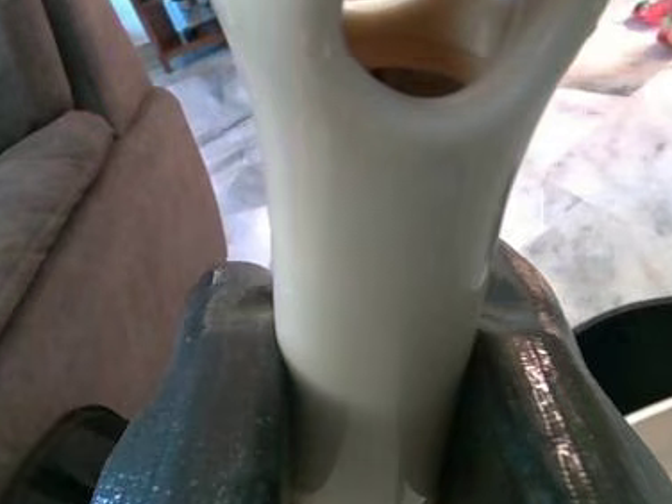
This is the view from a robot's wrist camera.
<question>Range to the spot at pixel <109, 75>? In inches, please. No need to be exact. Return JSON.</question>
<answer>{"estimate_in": 43}</answer>
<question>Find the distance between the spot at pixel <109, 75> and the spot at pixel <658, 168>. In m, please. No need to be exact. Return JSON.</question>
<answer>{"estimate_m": 0.96}</answer>
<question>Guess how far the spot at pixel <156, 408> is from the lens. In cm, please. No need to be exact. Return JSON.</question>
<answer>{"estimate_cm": 7}</answer>
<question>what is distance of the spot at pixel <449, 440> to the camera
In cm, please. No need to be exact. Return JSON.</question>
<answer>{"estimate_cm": 8}</answer>
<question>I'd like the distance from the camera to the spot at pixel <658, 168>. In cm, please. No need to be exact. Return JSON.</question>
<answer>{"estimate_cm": 133}</answer>
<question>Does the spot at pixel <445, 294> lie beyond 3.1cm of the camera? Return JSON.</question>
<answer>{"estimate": true}</answer>
